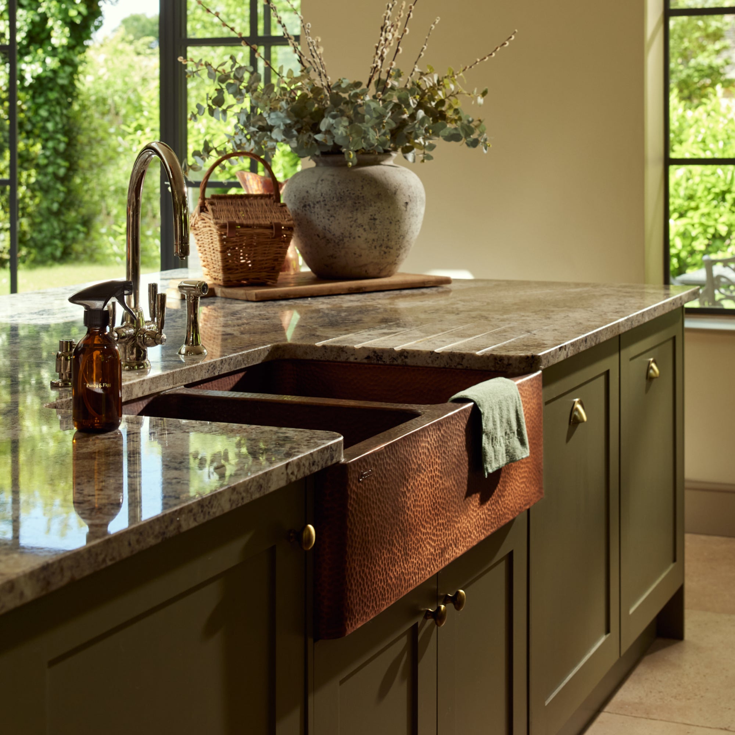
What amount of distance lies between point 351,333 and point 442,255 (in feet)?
6.80

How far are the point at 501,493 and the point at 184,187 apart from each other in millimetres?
679

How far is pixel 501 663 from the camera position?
174 centimetres

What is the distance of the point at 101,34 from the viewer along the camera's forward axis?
11.3 meters

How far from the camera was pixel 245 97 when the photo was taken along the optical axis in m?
2.64

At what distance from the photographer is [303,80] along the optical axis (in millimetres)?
2574

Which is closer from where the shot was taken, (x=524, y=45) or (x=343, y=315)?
(x=343, y=315)

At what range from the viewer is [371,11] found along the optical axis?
388 cm

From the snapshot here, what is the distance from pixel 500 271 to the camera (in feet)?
12.7

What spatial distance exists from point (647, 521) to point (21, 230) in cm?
984

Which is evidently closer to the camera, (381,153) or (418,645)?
(418,645)

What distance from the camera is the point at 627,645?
93.7 inches

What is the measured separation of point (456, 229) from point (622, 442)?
1.75 m

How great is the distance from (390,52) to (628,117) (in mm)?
917

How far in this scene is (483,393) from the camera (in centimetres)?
151

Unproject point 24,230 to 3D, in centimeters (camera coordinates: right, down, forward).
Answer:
(-372, -149, 1111)

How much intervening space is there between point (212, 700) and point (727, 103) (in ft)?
11.2

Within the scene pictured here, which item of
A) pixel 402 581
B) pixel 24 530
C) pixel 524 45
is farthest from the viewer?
pixel 524 45

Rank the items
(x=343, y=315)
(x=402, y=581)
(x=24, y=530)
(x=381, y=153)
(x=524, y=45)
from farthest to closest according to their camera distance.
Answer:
(x=524, y=45), (x=381, y=153), (x=343, y=315), (x=402, y=581), (x=24, y=530)

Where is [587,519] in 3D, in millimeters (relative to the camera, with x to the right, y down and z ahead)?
(447, 309, 2084)

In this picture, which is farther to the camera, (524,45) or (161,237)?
(161,237)

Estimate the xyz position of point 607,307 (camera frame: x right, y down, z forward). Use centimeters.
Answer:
(54, -14, 233)

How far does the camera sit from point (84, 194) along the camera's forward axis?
1138 cm
